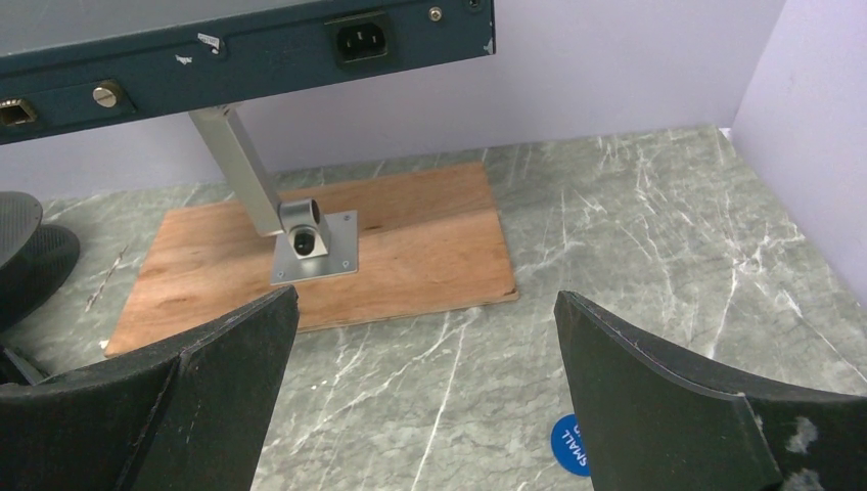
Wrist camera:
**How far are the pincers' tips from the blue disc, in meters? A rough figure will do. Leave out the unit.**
0.28

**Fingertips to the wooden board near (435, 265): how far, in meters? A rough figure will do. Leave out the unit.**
0.35

